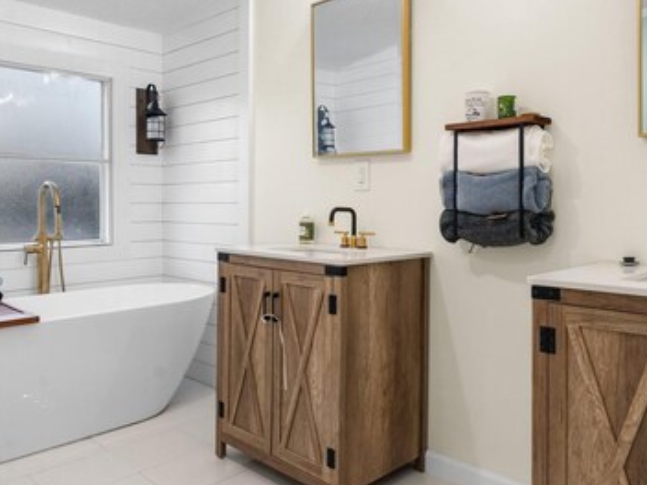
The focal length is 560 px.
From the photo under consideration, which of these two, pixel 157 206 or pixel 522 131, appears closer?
pixel 522 131

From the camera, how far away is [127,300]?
4.10 metres

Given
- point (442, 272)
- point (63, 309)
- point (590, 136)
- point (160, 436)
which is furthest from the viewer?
point (63, 309)

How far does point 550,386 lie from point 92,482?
2.09 m

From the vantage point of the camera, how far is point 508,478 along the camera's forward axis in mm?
2198

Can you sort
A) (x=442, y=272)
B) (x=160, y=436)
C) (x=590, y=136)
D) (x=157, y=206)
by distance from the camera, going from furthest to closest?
(x=157, y=206) > (x=160, y=436) > (x=442, y=272) > (x=590, y=136)

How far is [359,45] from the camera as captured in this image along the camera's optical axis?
271 centimetres

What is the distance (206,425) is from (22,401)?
887 millimetres

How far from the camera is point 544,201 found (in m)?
1.91

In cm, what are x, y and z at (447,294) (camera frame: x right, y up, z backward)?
(55, -23, -238)

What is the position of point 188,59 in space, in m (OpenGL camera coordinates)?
(-0.96, 1.35, -4.17)

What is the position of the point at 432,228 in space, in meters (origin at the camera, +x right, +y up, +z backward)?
(0.49, 0.06, -2.43)

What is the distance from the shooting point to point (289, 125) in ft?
10.7

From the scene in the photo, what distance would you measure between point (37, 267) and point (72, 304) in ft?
1.18

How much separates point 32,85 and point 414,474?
3.54m

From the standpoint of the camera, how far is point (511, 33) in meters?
2.08

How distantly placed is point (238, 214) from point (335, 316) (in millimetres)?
1733

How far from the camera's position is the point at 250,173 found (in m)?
3.55

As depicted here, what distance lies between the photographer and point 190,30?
4142 millimetres

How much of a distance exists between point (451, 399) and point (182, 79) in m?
3.08

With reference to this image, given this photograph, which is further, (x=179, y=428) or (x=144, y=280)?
(x=144, y=280)

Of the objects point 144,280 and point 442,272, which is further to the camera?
point 144,280

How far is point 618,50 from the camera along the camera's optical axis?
1.76m
